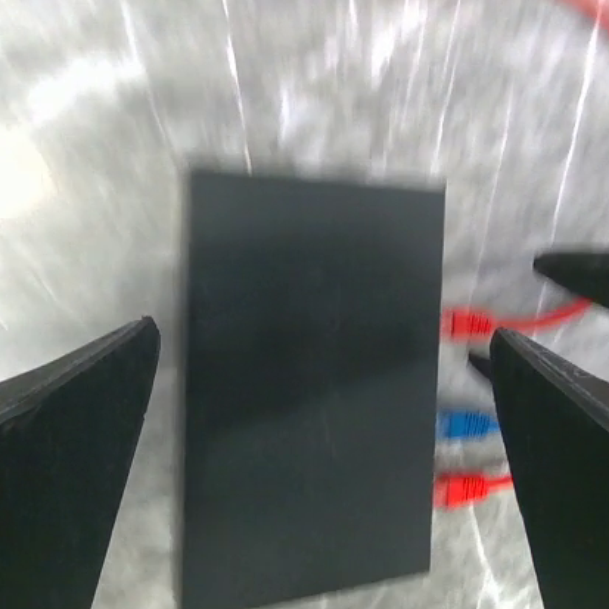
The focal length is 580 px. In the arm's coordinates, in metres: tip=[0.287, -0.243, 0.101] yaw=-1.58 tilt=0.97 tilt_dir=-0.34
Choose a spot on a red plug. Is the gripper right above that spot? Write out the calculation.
Red plug: at (454, 490)
Spot straight below the gripper: (259, 321)
Error right in the picture ≈ 0.098 m
Error up in the picture ≈ -0.081 m
Picture right, in the arm's axes = (cos(yaw), sin(yaw)) = (cos(-1.58), sin(-1.58)) = (-0.009, -1.000)
Picture up, in the arm's axes = (-sin(yaw), cos(yaw)) = (1.000, -0.009)
Move = error right × picture right + error up × picture up = 0.098 × (-0.009, -1.000) + (-0.081) × (1.000, -0.009) = (-0.082, -0.097) m
New position = tip + move = (0.287, -0.243) + (-0.082, -0.097) = (0.205, -0.340) m
Distance to move = √((-0.082)² + (-0.097)²) = 0.127 m
Lined up (within 0.02 m)? 0.127 ≥ 0.02, so no
